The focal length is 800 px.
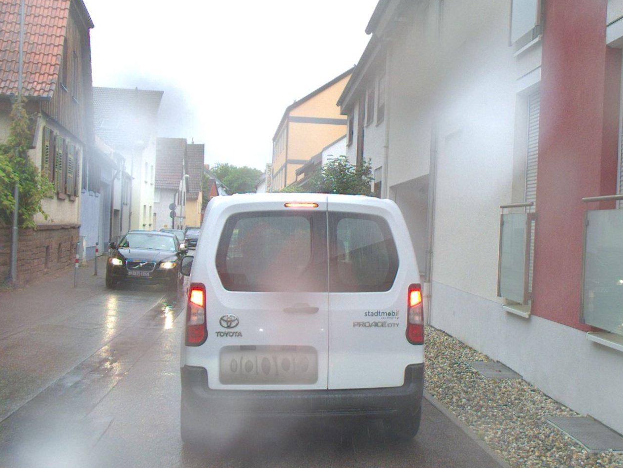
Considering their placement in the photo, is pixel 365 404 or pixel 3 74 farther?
pixel 3 74

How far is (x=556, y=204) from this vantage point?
7.96 metres

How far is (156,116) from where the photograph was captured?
186 feet

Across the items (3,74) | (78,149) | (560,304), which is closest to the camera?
(560,304)

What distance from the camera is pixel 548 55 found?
8.30 metres

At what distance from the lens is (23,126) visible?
17660mm

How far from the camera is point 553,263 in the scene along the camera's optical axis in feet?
26.3

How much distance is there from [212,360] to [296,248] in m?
0.92

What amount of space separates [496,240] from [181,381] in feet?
19.1

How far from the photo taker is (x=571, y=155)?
757cm

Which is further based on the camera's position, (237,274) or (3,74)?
(3,74)

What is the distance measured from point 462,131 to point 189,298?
25.0 ft

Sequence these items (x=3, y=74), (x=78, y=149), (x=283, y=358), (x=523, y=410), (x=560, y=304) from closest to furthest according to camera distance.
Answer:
(x=283, y=358) → (x=560, y=304) → (x=523, y=410) → (x=3, y=74) → (x=78, y=149)

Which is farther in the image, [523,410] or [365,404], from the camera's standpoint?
[523,410]

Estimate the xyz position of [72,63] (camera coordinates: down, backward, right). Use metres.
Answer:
(-4.77, -23.80, -7.04)

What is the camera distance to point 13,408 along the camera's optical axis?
707cm

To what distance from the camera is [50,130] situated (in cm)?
2073

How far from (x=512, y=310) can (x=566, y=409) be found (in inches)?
87.8

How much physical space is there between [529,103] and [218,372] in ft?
18.3

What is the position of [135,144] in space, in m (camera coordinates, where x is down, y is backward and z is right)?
(-5.03, -47.65, -10.41)

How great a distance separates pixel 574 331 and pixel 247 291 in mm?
3539

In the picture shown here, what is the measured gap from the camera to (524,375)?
8663 millimetres

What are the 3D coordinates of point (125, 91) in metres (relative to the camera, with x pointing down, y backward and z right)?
(-10.07, -59.73, -13.79)
